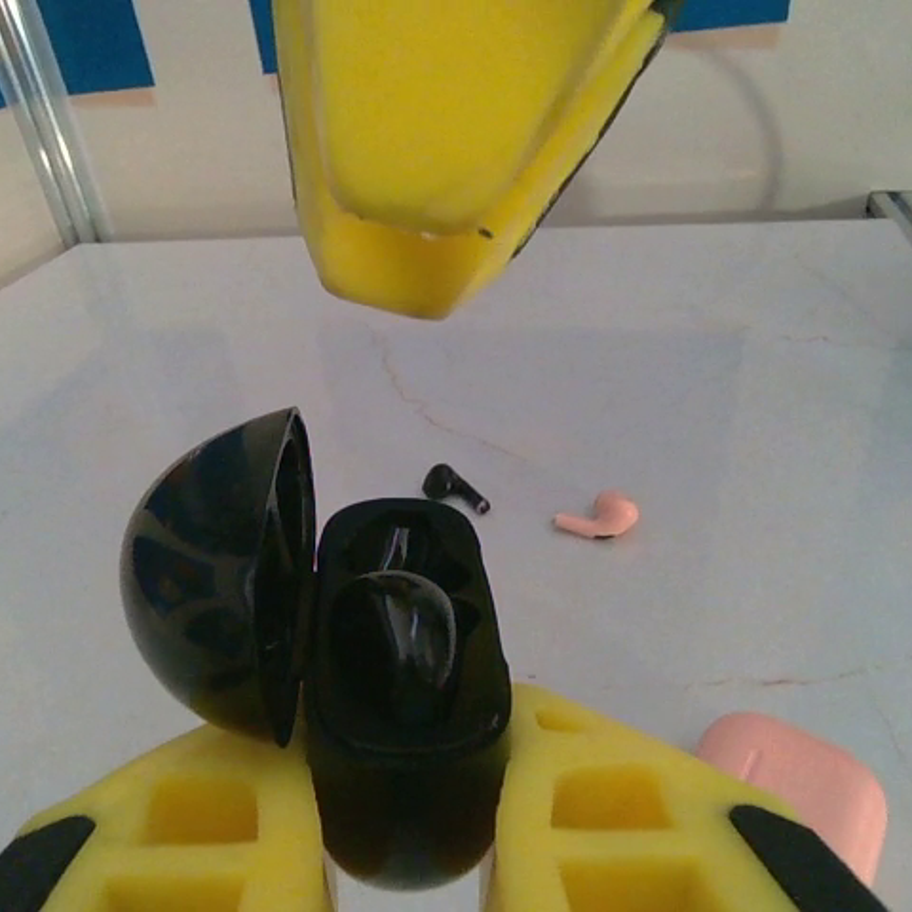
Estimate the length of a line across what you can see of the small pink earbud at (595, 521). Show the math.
Actual size ≈ 2.6 cm
Endpoints: (572, 533), (633, 502)
Size in the image = sqrt((633 - 572)^2 + (533 - 502)^2) = 68 px
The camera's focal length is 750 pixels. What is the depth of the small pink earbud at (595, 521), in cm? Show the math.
Distance from the camera = focal length * actual size / size in the image = 750 * 2.6 / 68 = 28.7 cm
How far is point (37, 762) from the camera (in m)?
0.239
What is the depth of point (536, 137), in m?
0.062
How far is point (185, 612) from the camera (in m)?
0.064
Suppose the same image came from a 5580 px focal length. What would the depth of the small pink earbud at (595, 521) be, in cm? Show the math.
Distance from the camera = focal length * actual size / size in the image = 5580 * 2.6 / 68 = 213.4 cm
